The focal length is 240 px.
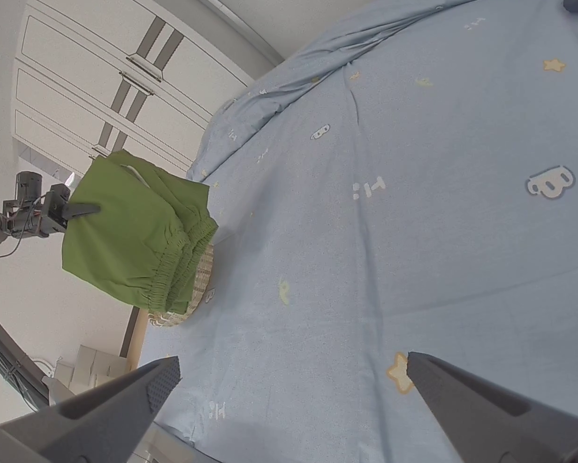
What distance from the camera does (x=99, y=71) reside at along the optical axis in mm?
1042

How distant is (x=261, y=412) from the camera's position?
0.912ft

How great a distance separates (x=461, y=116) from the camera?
0.901 ft

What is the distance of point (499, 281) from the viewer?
17.2cm

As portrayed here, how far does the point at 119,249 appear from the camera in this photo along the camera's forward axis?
364mm

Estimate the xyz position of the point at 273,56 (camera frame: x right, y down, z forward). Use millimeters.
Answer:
(-105, -1194, 1461)

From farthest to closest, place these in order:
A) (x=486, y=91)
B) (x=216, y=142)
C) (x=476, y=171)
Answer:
1. (x=216, y=142)
2. (x=486, y=91)
3. (x=476, y=171)

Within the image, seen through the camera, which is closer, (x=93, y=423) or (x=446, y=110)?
(x=93, y=423)

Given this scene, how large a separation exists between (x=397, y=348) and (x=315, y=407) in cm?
11.5

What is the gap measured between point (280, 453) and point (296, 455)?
0.025m

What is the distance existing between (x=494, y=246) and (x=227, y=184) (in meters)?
0.754

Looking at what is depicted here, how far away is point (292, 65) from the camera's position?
72.3 centimetres

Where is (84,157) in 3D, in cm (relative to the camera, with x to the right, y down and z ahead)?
(-160.9, -60.1, 152.9)

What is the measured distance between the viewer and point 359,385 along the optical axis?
0.216 meters

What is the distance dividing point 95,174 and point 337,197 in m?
0.431

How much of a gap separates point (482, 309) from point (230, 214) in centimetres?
59.4

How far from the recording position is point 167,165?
164.3 cm

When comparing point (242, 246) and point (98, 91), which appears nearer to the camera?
point (242, 246)

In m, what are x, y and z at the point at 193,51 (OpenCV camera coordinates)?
(-0.482, -0.922, 1.037)

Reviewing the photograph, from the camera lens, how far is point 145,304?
14.64 inches

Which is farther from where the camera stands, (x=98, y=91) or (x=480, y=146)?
(x=98, y=91)

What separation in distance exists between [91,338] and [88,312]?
32.7 cm

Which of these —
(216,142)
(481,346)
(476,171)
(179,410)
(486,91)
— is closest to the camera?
(481,346)
